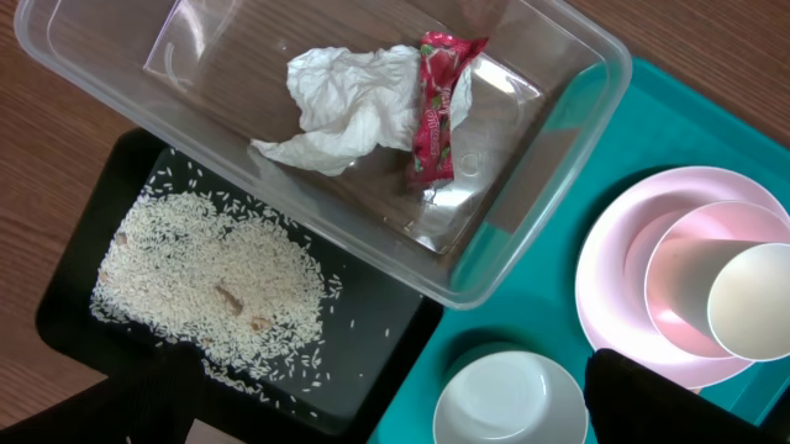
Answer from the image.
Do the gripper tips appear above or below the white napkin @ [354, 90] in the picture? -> below
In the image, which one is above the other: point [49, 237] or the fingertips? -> point [49, 237]
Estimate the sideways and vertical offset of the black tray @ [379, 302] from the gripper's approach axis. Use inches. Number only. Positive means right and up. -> [-0.6, -5.5]
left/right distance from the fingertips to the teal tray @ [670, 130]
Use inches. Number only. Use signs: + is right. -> 8.9
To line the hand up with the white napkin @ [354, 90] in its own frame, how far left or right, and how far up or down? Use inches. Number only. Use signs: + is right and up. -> [-1.2, 1.2]
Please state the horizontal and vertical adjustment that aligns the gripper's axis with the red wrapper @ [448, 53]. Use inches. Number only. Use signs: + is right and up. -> [1.5, 2.2]
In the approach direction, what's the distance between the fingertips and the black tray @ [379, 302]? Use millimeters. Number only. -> 207
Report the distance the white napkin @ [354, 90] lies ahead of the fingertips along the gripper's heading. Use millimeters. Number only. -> 228
